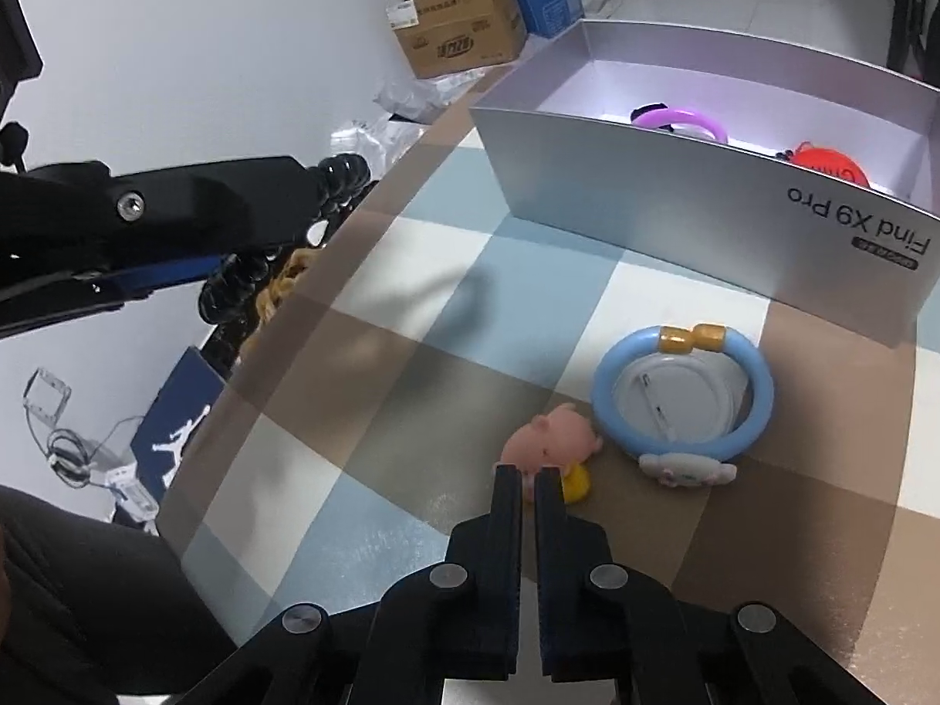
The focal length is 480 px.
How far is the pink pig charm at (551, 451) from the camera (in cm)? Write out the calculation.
True size ≈ 2.9 cm
Edge pixels: (530, 422), (583, 496)
Size in the image = sqrt((583 - 530)^2 + (496 - 422)^2) = 91 px
Depth = focal length * true size / size in the image = 480 * 2.9 / 91 = 15.3 cm
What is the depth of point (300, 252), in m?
0.847
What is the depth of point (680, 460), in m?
0.128
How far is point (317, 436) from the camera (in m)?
0.187
